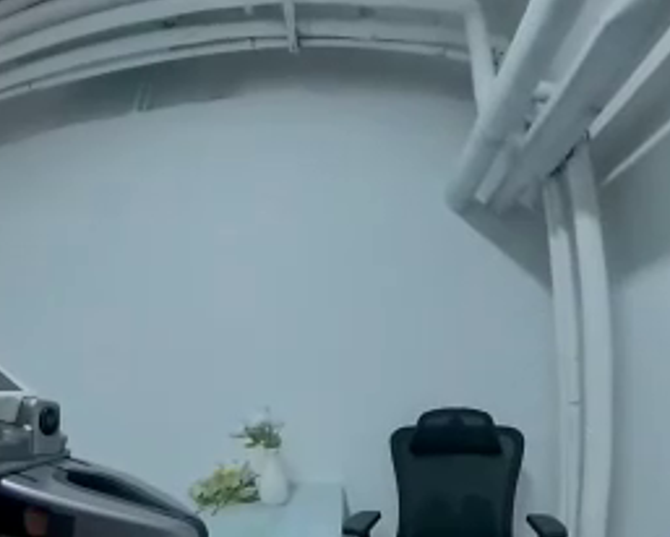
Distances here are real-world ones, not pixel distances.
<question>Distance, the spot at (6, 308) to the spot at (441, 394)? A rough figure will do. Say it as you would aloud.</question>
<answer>two hundred twenty-five centimetres</answer>
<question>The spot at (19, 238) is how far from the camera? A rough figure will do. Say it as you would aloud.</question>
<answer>one hundred ninety-one centimetres</answer>
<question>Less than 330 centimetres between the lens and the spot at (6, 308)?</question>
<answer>yes</answer>
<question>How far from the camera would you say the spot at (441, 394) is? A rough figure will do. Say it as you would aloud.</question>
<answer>one hundred fifty-four centimetres</answer>
